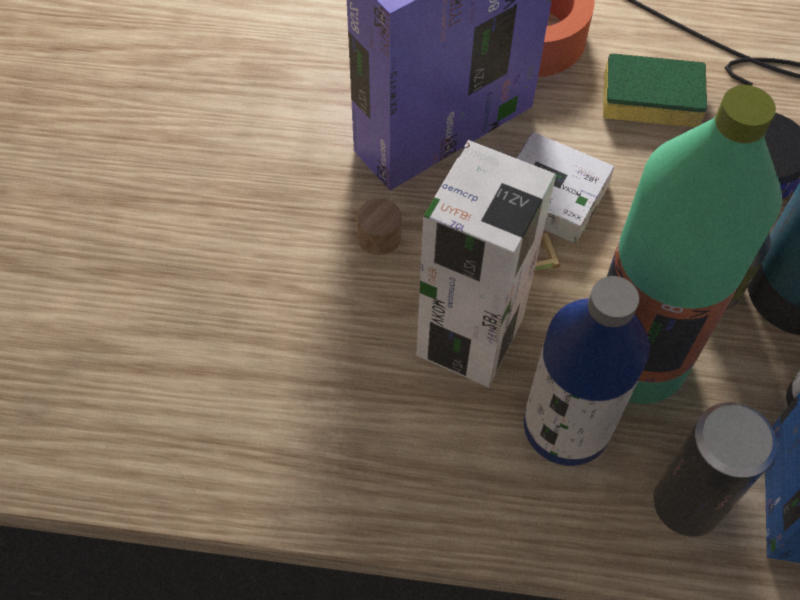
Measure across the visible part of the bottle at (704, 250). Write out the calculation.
Real size ≈ 8.6 cm
Endpoints: (630, 209), (745, 273)
Apparent size = √((745 - 630)² + (273 - 209)²) = 132 px
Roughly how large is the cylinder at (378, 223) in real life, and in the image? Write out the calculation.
Real size ≈ 4.8 cm
Endpoints: (378, 198), (378, 254)
Apparent size = 254 - 198 = 56 px
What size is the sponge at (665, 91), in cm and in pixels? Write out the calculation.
Real size ≈ 9.5 cm
Endpoints: (604, 85), (706, 95)
Apparent size = √((706 - 604)² + (95 - 85)²) = 102 px
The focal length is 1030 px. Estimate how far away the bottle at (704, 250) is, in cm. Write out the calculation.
Distance = focal length · real size / apparent size = 1030 · 8.6 / 132 = 67.1 cm
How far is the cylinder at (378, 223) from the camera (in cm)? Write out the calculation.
Distance = focal length · real size / apparent size = 1030 · 4.8 / 56 = 88.3 cm
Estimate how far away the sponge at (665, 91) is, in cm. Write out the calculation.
Distance = focal length · real size / apparent size = 1030 · 9.5 / 102 = 95.9 cm
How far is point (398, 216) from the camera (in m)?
0.881
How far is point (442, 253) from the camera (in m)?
0.704
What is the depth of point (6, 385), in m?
0.835
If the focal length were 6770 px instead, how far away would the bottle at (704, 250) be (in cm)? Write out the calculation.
Distance = focal length · real size / apparent size = 6770 · 8.6 / 132 = 441.1 cm
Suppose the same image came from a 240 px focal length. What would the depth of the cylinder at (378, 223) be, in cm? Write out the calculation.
Distance = focal length · real size / apparent size = 240 · 4.8 / 56 = 20.6 cm
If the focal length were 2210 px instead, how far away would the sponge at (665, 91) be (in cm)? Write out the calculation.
Distance = focal length · real size / apparent size = 2210 · 9.5 / 102 = 205.8 cm
